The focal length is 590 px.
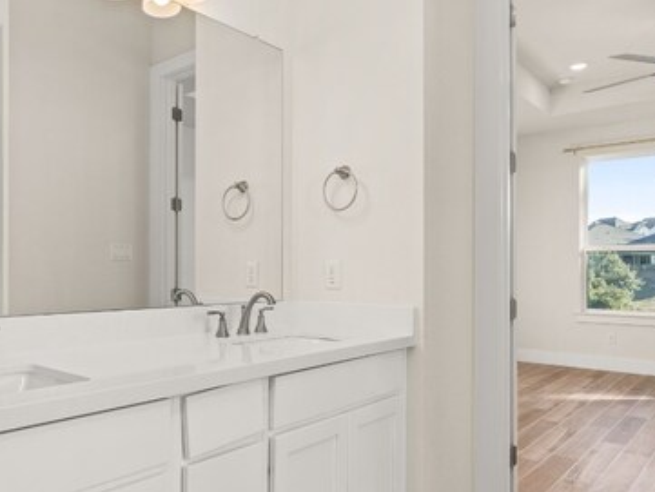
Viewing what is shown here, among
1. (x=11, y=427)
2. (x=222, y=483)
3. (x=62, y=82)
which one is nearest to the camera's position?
(x=11, y=427)

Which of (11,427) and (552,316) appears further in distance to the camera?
(552,316)

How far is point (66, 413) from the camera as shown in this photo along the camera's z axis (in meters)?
0.99

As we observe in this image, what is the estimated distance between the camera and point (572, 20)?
4.52 metres

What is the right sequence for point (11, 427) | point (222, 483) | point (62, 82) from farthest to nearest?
point (62, 82) > point (222, 483) > point (11, 427)

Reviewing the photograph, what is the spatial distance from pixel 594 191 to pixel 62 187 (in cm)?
623

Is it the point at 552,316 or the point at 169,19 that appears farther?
the point at 552,316

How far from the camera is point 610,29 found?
4.73 meters

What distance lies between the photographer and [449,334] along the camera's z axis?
226cm

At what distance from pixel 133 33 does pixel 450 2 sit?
3.79 feet

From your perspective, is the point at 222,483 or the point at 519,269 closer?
the point at 222,483

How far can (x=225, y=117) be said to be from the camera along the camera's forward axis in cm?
226

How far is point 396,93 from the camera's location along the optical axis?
215 centimetres

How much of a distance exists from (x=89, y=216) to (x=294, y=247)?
0.91 meters

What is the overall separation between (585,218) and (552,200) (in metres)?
0.37

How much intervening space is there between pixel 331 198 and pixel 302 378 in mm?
906

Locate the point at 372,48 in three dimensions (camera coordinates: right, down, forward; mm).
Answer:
(150, -710, 2219)

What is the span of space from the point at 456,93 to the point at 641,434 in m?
2.98

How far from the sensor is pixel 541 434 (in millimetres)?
4028

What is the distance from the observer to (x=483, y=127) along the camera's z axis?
245 cm

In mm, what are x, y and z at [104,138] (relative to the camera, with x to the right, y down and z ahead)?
(-706, -339, 1798)

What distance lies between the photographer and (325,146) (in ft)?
7.69

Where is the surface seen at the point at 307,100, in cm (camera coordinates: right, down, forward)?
(-9, -57, 240)
